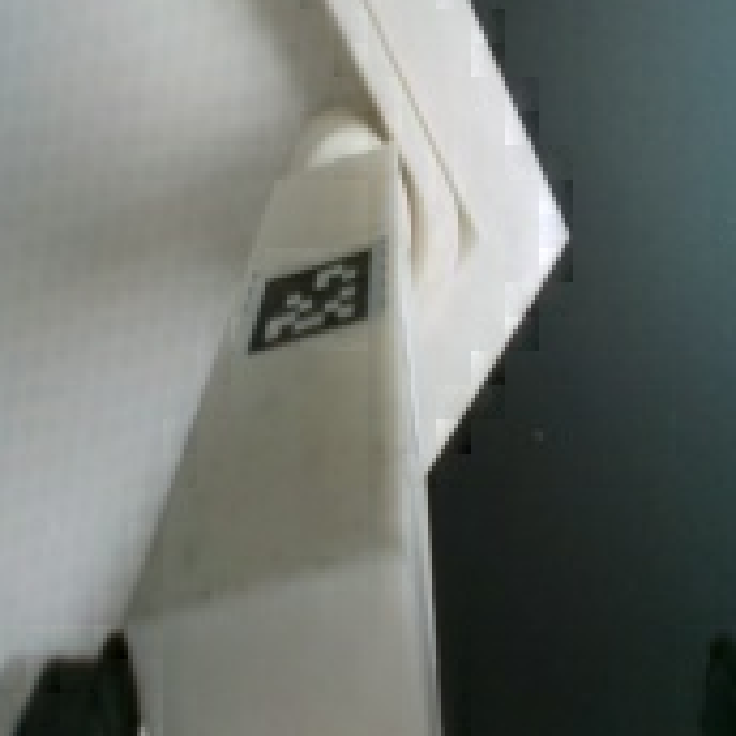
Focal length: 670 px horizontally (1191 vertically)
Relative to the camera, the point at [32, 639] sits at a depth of 21.5 centimeters.
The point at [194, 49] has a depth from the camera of 19.4 centimeters.
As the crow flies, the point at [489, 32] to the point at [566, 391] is 7.8 centimeters.
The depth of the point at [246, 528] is 7.9 centimeters.
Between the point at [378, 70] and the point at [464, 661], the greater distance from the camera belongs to the point at [464, 661].
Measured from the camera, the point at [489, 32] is 21.3 centimeters away.
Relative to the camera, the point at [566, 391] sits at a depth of 24.1 centimeters.
